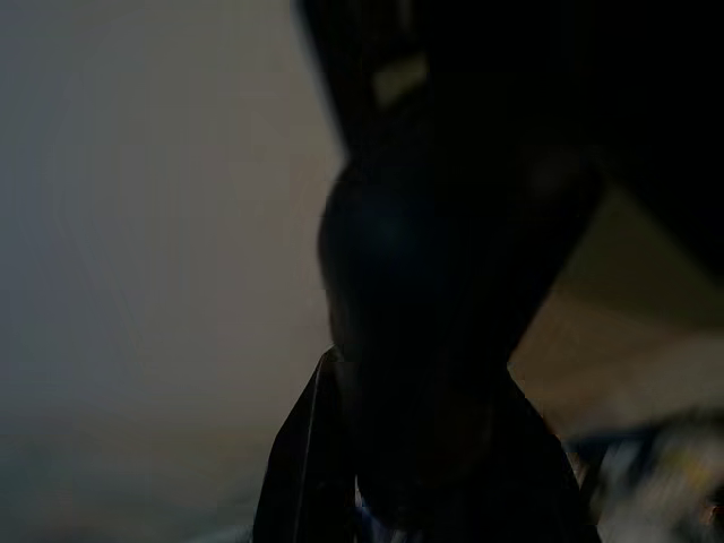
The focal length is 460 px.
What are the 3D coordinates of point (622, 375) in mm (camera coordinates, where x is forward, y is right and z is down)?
(872, 517, 219)

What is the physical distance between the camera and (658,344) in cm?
84.2

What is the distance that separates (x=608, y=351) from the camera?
828 millimetres

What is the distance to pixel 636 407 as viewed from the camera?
0.927 metres

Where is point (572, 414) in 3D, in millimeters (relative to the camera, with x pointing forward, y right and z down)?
(906, 436, 307)

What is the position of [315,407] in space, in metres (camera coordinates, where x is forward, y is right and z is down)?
(0.078, -0.007, 0.025)

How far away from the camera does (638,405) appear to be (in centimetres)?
92.6

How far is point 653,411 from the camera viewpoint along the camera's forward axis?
939 mm

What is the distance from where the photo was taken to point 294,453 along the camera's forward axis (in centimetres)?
7.3

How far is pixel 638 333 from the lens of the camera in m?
0.813

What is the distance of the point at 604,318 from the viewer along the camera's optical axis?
0.767 m

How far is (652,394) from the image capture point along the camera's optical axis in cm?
91.6
